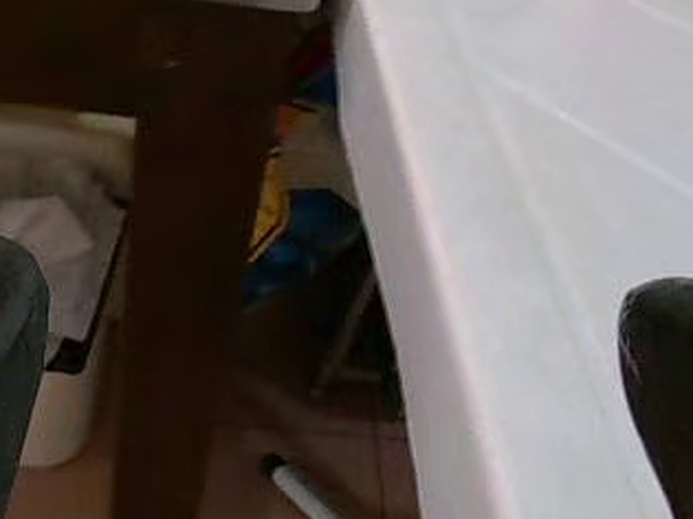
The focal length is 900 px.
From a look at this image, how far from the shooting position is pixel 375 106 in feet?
0.92

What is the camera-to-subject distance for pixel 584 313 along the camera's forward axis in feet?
0.70

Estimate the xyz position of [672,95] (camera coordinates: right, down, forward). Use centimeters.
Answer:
(10.9, -5.5, 30.7)

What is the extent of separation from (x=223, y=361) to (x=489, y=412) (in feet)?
1.07

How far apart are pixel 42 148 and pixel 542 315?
0.79m

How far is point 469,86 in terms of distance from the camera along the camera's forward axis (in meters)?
0.28

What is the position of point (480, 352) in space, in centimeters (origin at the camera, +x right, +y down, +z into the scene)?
(2.8, 2.0, 19.4)

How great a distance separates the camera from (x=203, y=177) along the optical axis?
392mm

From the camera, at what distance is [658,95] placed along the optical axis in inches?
12.00

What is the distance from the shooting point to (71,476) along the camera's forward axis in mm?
922

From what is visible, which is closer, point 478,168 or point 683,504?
point 683,504

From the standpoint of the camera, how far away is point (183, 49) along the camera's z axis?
1.117 feet

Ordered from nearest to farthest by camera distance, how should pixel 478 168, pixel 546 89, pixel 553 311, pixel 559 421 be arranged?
pixel 559 421 → pixel 553 311 → pixel 478 168 → pixel 546 89

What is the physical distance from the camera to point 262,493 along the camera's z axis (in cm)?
96.3

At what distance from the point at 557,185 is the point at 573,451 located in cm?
9.3

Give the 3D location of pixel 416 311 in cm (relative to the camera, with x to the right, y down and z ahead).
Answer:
(1.6, 1.2, 21.5)

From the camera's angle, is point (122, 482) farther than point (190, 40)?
Yes

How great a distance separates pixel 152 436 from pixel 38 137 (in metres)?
0.47

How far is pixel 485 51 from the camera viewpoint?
0.30 m

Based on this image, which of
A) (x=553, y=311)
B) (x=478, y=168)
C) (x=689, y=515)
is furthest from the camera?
(x=478, y=168)

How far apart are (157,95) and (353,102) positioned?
9.4 centimetres

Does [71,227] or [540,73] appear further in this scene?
[71,227]

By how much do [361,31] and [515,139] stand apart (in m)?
0.08
